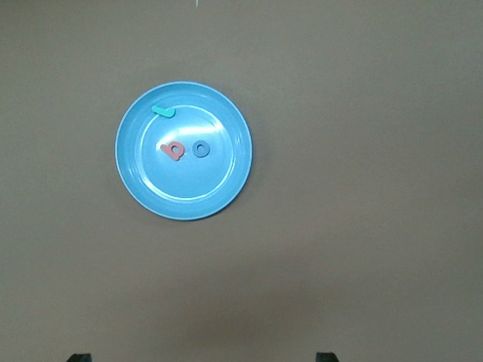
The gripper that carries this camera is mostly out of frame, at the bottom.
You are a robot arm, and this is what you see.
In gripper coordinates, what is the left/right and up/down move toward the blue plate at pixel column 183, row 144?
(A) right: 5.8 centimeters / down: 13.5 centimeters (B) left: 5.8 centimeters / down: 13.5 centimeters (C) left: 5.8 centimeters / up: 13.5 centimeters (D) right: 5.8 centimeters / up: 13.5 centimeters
C
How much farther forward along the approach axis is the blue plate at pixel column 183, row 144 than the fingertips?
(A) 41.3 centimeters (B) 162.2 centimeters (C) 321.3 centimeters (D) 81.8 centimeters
A
